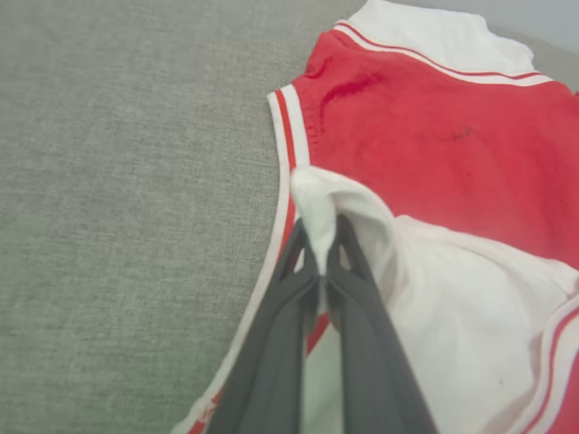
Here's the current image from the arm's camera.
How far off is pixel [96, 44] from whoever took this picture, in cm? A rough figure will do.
19
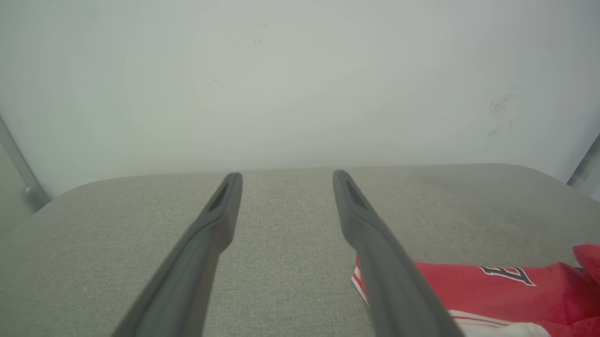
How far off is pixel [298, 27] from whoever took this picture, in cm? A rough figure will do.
53
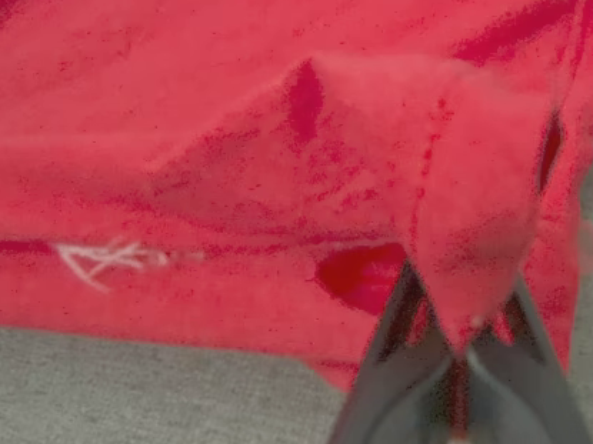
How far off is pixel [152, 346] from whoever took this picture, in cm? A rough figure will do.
21
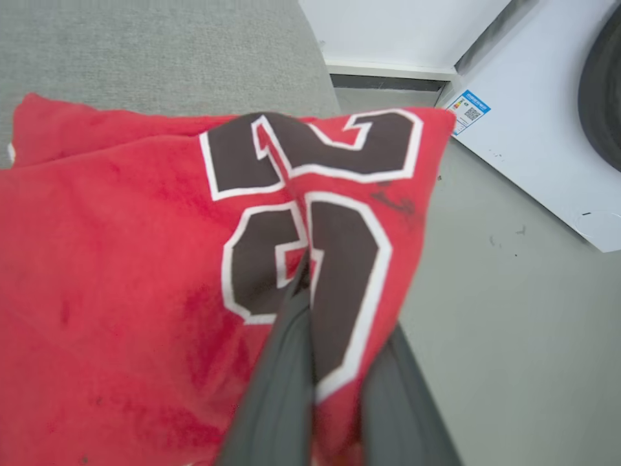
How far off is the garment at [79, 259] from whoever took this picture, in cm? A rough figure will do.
13
